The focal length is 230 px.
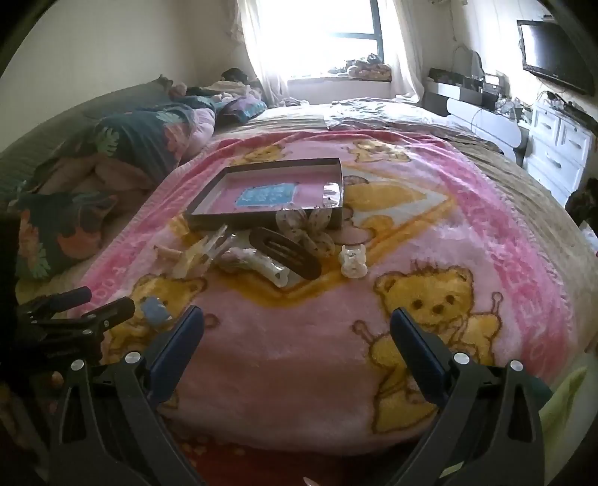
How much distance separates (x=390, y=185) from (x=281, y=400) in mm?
450

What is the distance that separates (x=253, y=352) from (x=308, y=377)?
0.063m

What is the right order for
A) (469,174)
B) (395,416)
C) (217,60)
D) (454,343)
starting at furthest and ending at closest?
(217,60) → (469,174) → (454,343) → (395,416)

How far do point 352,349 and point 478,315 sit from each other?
171mm

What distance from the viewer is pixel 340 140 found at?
71.9 centimetres

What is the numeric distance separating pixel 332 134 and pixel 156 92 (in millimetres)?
1845

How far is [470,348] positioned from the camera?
0.600 feet

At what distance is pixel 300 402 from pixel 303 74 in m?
3.238

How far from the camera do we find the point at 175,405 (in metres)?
0.191

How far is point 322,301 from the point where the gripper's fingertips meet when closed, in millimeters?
138

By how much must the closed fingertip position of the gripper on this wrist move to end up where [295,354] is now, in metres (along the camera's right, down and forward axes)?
(-0.002, 0.075, 0.087)

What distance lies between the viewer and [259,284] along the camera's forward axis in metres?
0.293

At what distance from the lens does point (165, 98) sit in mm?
1524

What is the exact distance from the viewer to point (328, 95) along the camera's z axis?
94.66 inches

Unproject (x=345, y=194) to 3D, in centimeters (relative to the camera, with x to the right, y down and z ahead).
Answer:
(9.9, -10.5, 45.3)

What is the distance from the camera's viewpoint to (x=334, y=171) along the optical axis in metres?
0.521

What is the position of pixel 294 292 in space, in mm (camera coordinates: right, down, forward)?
(-3, 57, 277)

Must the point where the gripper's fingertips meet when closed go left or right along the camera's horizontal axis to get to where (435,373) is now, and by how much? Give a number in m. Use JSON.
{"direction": "right", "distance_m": 0.050}

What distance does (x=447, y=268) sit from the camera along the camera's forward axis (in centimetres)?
26.9

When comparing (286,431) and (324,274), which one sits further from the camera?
(324,274)

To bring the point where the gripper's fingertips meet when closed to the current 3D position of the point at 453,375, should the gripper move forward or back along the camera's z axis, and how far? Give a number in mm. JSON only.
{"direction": "back", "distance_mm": 72}

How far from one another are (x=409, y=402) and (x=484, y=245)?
0.922ft

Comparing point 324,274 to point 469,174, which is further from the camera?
point 469,174

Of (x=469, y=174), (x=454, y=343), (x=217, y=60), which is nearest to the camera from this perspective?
(x=454, y=343)

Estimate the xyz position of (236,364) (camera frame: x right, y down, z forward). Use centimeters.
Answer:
(-6.4, 12.6, 21.5)

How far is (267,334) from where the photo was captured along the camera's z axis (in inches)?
9.30

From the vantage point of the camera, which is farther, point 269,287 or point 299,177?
point 299,177
